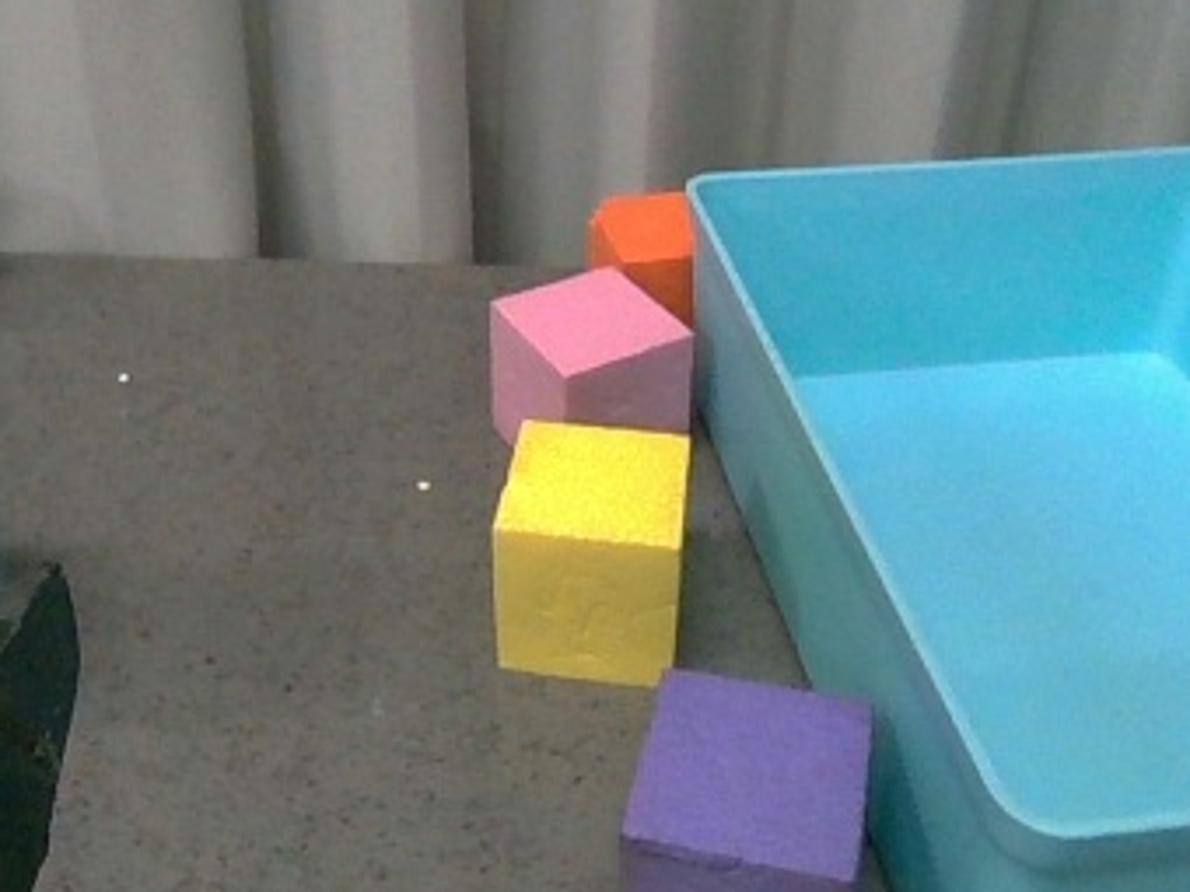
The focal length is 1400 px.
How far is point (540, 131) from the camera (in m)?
0.728
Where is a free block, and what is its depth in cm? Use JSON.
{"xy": [740, 830], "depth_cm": 34.1}
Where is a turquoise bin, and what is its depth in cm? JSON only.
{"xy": [1020, 397], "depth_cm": 61.2}
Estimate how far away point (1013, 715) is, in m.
0.454
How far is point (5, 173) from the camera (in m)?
0.732
